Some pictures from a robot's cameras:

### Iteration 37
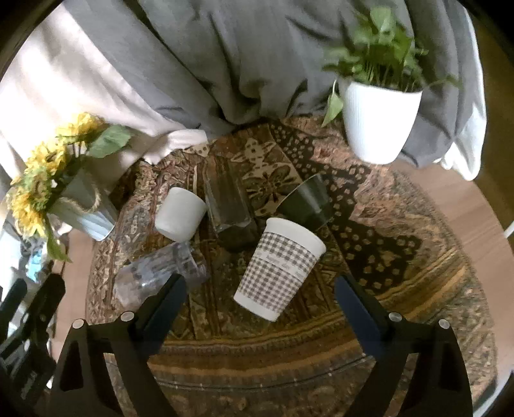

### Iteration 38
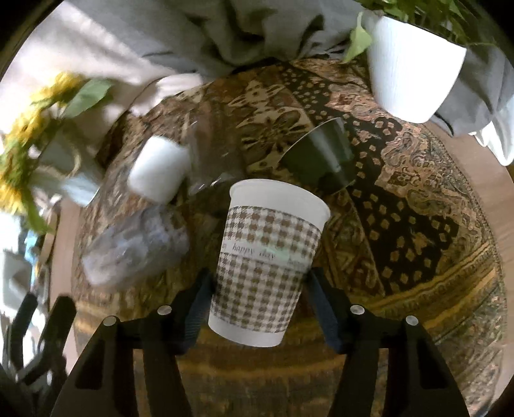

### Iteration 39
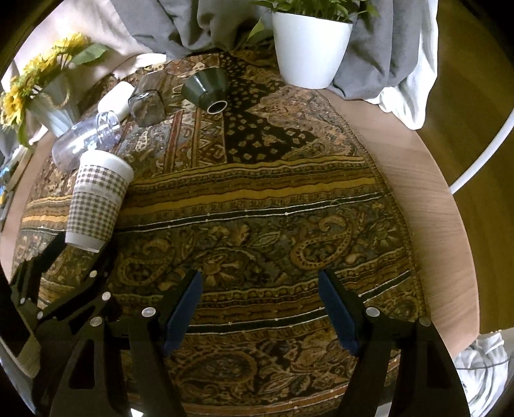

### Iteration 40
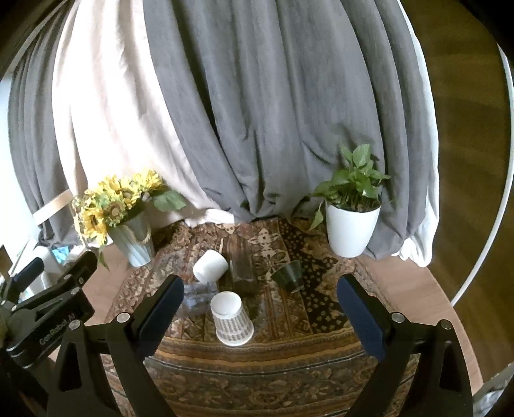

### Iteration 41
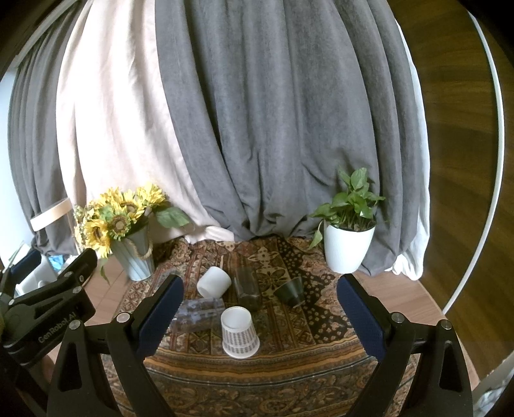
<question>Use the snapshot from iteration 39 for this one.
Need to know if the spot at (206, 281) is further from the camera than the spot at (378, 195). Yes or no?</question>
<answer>no</answer>
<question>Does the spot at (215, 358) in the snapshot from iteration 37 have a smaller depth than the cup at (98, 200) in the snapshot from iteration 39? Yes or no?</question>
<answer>no</answer>
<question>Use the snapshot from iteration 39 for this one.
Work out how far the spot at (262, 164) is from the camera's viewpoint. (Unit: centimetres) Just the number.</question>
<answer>21.5</answer>
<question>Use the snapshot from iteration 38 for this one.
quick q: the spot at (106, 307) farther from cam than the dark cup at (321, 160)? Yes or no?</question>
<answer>yes</answer>
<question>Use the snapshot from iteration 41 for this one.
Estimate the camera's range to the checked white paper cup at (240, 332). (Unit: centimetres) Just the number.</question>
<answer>28.6</answer>
